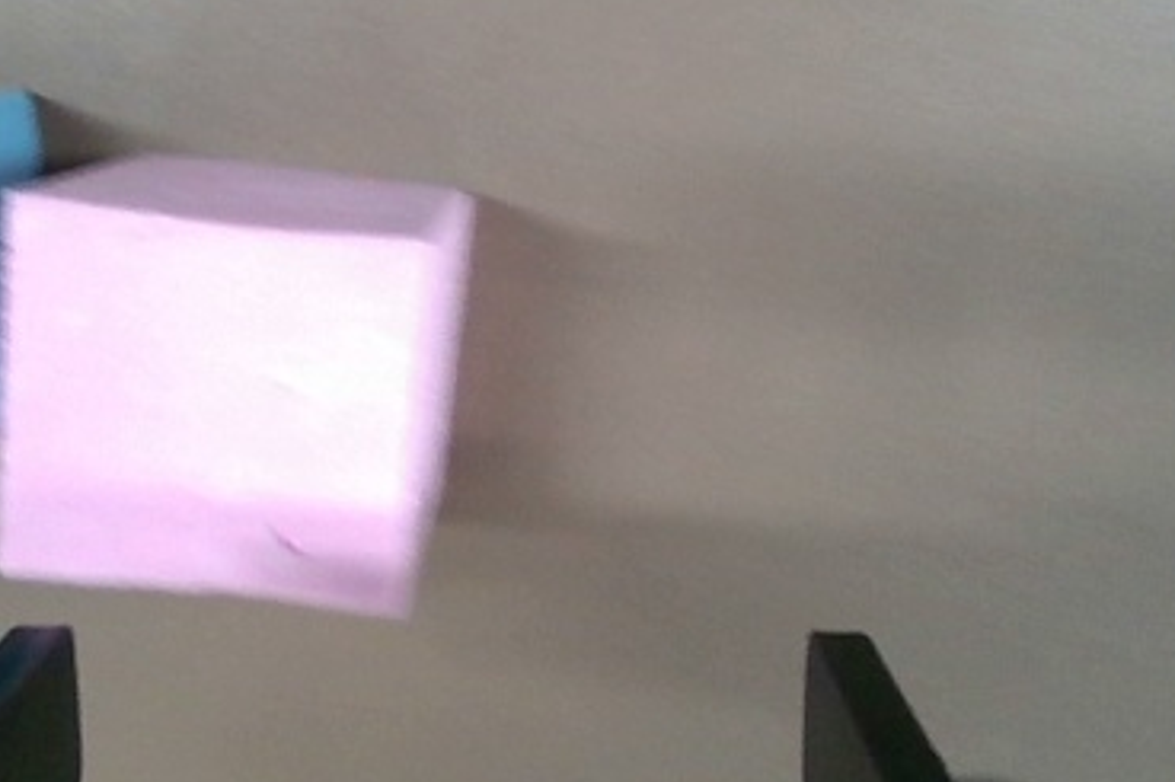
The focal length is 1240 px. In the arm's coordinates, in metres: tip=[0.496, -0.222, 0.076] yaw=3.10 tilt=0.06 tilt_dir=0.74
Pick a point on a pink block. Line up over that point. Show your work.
Pink block: at (228, 378)
Where the gripper would land: (484, 491)
Error right in the image ≈ -0.034 m
Error up in the image ≈ 0.039 m
Image right, in the arm's axes = (cos(yaw), sin(yaw)) = (cos(3.10), sin(3.10)) = (-0.999, 0.042)
Image up, in the arm's axes = (-sin(yaw), cos(yaw)) = (-0.042, -0.999)
Move = error right × image right + error up × image up = -0.034 × (-0.999, 0.042) + 0.039 × (-0.042, -0.999) = (0.032, -0.040) m
New position = tip + move = (0.496, -0.222) + (0.032, -0.040) = (0.528, -0.262) m
Distance to move = √(0.032² + (-0.040)²) = 0.051 m
Lined up already (within 0.02 m)? 0.051 ≥ 0.02, so no
